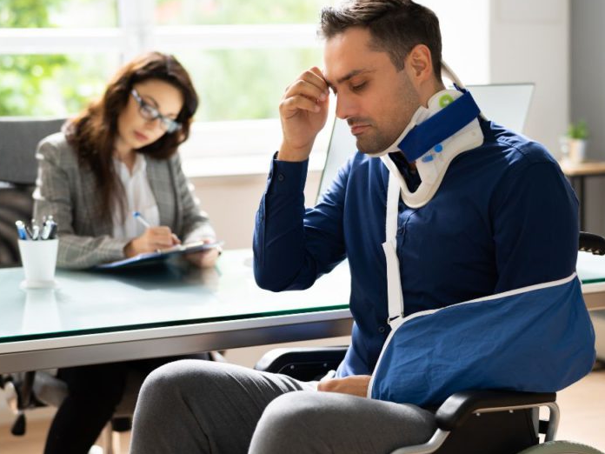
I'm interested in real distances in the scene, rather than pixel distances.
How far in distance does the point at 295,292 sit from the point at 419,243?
44cm

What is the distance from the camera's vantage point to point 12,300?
6.75ft

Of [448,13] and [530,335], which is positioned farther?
[448,13]

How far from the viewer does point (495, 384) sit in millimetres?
1626

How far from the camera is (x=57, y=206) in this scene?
265 cm

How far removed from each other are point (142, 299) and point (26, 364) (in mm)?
340

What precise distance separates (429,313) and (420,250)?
0.41 ft

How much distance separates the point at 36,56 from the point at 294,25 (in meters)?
1.09

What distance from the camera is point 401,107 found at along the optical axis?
1781mm

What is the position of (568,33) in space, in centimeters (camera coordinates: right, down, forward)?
(105, -76, 430)

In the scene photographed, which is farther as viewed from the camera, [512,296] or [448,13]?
[448,13]

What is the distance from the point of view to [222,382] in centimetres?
177

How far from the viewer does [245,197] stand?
12.7ft

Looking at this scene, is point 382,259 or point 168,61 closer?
point 382,259

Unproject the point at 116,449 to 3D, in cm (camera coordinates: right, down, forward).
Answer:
(-49, 58, 284)

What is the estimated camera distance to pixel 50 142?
8.92ft

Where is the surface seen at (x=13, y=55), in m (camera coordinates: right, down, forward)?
(-1.10, -0.65, 4.08)

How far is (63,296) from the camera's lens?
82.5 inches

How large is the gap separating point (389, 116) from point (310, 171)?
7.28ft

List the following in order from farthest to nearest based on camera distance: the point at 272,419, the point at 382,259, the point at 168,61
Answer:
the point at 168,61 → the point at 382,259 → the point at 272,419

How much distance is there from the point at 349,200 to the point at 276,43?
265 cm

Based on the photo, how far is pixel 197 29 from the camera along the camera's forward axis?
437cm

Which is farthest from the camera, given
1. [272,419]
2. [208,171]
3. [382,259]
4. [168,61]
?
[208,171]
